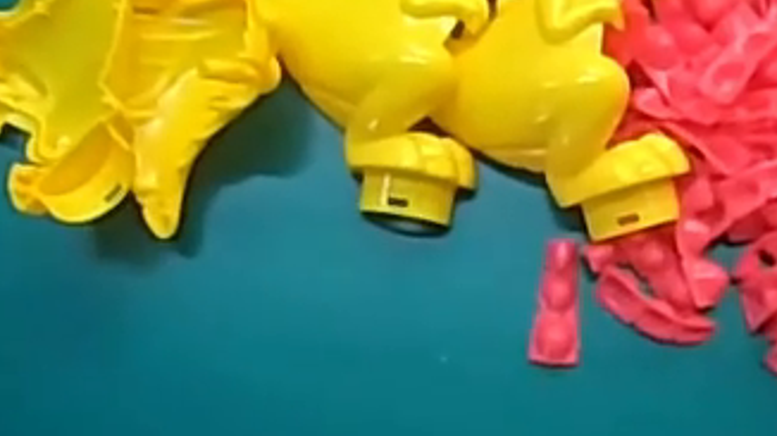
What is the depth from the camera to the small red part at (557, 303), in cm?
32.7
